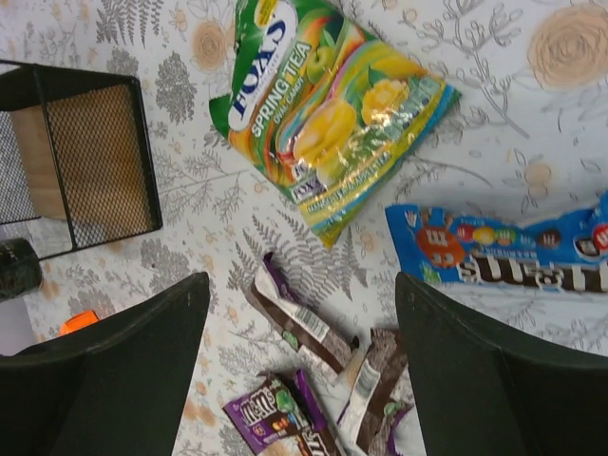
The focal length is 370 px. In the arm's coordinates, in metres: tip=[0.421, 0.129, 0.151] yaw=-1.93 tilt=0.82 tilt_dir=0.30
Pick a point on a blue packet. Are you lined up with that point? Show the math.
Blue packet: pixel (558, 254)
Where the gripper would land if it went straight down: (397, 226)
Gap right in the image ≈ 0.087 m
Gap up in the image ≈ -0.001 m
Image right, in the arm's axes = (cos(yaw), sin(yaw)) = (cos(-1.93), sin(-1.93)) = (-0.352, -0.936)
Image up, in the arm's axes = (-sin(yaw), cos(yaw)) = (0.936, -0.352)
Move = gap right * image right + gap up * image up = 0.087 * (-0.352, -0.936) + (-0.001) * (0.936, -0.352) = (-0.032, -0.081) m
Goal = tip + move = (0.421, 0.129) + (-0.032, -0.081) = (0.389, 0.048) m
Distance to move = sqrt((-0.032)^2 + (-0.081)^2) = 0.087 m
Lined up (within 0.02 m)? 0.087 >= 0.02, so no
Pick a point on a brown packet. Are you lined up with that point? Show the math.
Brown packet: pixel (326, 351)
Where the gripper would land if it went straight down: (397, 226)
Gap right in the image ≈ -0.056 m
Gap up in the image ≈ -0.115 m
Image right, in the arm's axes = (cos(yaw), sin(yaw)) = (cos(-1.93), sin(-1.93)) = (-0.352, -0.936)
Image up, in the arm's axes = (-sin(yaw), cos(yaw)) = (0.936, -0.352)
Move = gap right * image right + gap up * image up = -0.056 * (-0.352, -0.936) + (-0.115) * (0.936, -0.352) = (-0.088, 0.093) m
Goal = tip + move = (0.421, 0.129) + (-0.088, 0.093) = (0.333, 0.222) m
Distance to move = sqrt((-0.088)^2 + 0.093^2) = 0.128 m
Lined up (within 0.02 m)? 0.128 >= 0.02, so no
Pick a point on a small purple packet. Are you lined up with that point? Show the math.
Small purple packet: pixel (267, 415)
Where the gripper would land if it went straight down: (397, 226)
Gap right in the image ≈ -0.117 m
Gap up in the image ≈ -0.203 m
Image right, in the arm's axes = (cos(yaw), sin(yaw)) = (cos(-1.93), sin(-1.93)) = (-0.352, -0.936)
Image up, in the arm's axes = (-sin(yaw), cos(yaw)) = (0.936, -0.352)
Move = gap right * image right + gap up * image up = -0.117 * (-0.352, -0.936) + (-0.203) * (0.936, -0.352) = (-0.149, 0.181) m
Goal = tip + move = (0.421, 0.129) + (-0.149, 0.181) = (0.272, 0.310) m
Distance to move = sqrt((-0.149)^2 + 0.181^2) = 0.234 m
Lined up (within 0.02 m)? 0.234 >= 0.02, so no
